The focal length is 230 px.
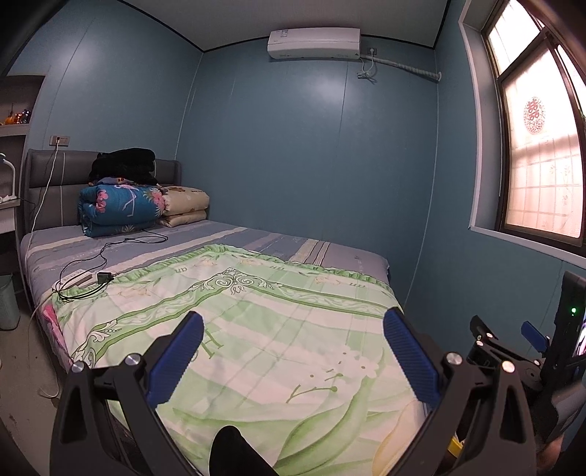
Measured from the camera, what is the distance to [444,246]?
1192mm

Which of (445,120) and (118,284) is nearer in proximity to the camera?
(118,284)

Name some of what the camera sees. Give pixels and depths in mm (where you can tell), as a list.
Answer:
- charger cable (106, 256)
- green floral quilt (264, 330): 543 mm
- air conditioner (313, 43)
- bed (227, 234)

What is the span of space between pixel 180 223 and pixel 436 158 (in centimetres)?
225.4

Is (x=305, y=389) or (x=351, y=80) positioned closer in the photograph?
(x=305, y=389)

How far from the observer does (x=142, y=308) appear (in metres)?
0.51

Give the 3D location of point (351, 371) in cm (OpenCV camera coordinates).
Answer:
(12.1, 25.3, 40.6)

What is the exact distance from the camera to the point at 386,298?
783 mm

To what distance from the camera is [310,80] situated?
1.68 meters

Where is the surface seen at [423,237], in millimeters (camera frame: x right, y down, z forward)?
(1086, -99, 1655)

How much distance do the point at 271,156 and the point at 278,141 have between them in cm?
15.7

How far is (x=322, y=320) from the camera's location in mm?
617

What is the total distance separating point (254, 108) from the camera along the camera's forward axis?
1890 millimetres

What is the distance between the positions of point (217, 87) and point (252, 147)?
97.7 centimetres

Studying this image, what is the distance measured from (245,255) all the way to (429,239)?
4.448 ft

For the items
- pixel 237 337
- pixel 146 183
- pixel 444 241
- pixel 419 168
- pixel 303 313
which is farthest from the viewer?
pixel 419 168

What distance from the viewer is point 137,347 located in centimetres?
35.2

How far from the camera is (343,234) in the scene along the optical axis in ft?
6.14
